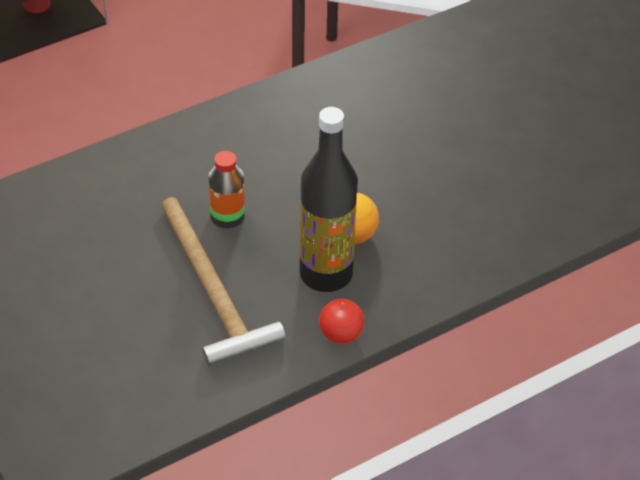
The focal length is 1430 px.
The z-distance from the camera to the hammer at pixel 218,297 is 1.97 meters.
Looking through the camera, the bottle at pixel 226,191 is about 2.04 meters away.
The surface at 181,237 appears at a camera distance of 2.05 meters.
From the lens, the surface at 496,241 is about 2.09 meters away.
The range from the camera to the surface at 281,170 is 2.18 meters.
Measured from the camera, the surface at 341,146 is 1.85 meters away.
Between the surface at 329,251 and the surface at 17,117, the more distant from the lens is the surface at 17,117.
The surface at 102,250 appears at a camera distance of 2.06 meters.
